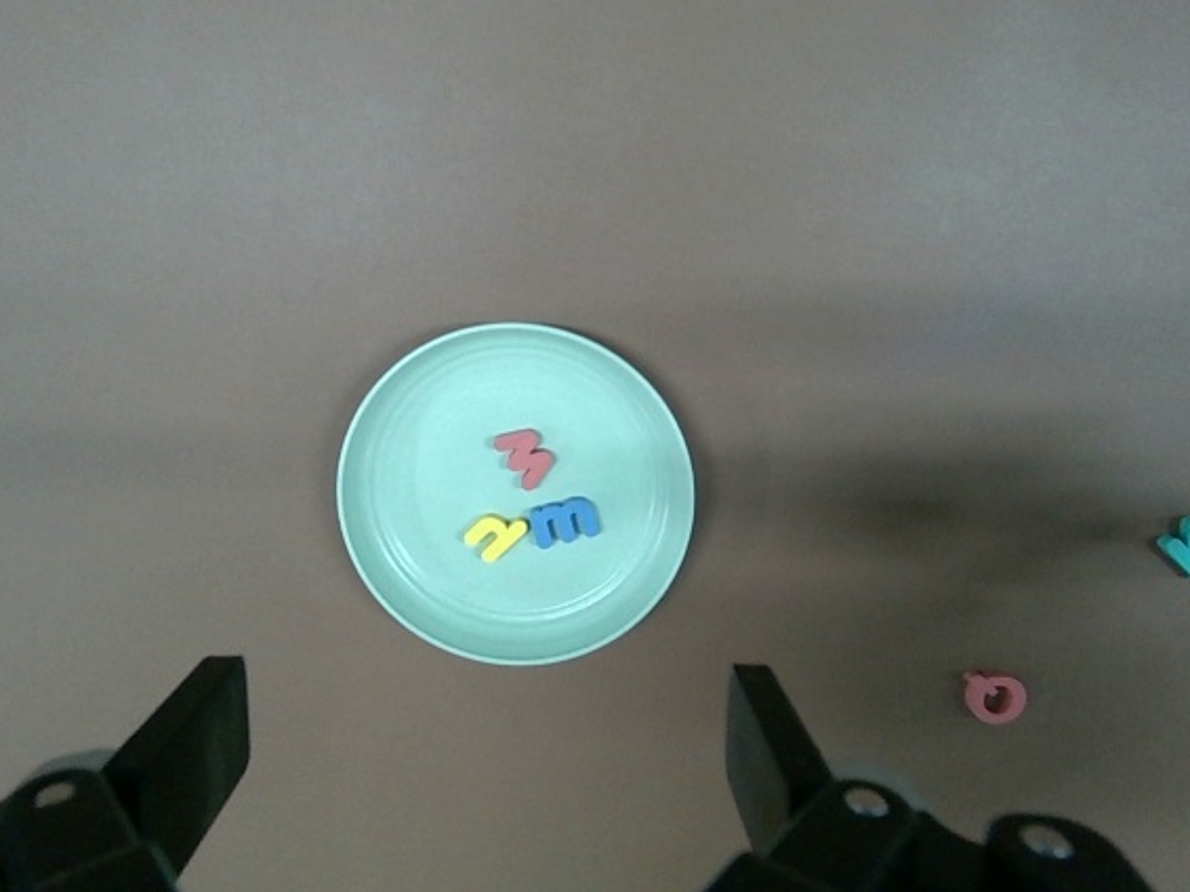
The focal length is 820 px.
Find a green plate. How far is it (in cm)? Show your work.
Pixel: (400, 577)
Endpoints: (390, 368), (641, 620)
Apparent size = √((641 - 390)² + (620 - 368)²) = 356 px
True size ≈ 20.1 cm
Distance = focal length · true size / apparent size = 820 · 20.1 / 356 = 46.3 cm
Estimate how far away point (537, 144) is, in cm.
44.1
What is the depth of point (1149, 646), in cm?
48.5
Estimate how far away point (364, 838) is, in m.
0.53
